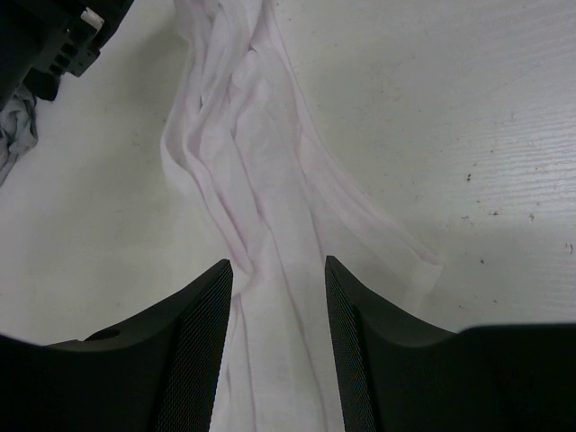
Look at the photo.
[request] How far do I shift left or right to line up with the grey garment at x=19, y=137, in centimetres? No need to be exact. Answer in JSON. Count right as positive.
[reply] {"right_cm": -32}
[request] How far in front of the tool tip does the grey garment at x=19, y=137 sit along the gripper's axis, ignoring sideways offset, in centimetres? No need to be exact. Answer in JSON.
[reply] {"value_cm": 27}
